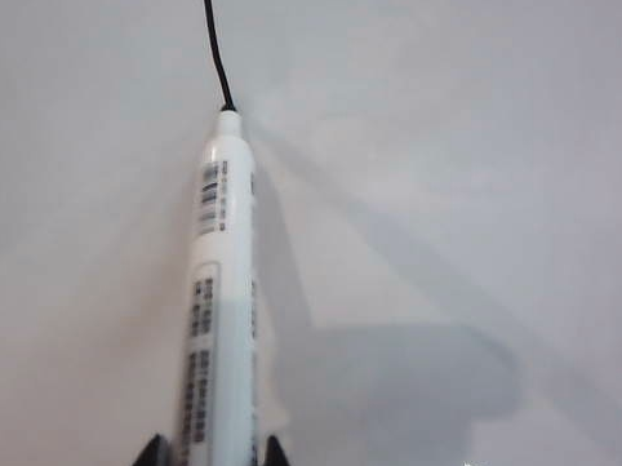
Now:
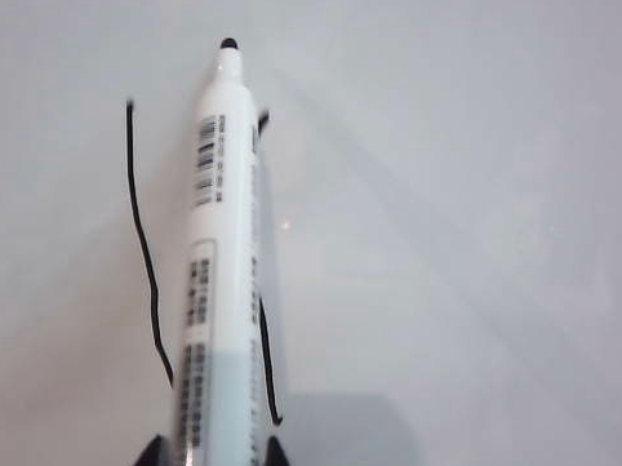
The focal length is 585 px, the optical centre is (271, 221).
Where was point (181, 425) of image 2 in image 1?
on the gripper
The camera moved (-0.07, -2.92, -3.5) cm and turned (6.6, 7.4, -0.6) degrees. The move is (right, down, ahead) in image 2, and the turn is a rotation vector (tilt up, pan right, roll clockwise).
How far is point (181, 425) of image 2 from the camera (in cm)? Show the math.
In image 1: it moves with the camera, so can't triangulate
Depth by eye ≈ 9.7 cm
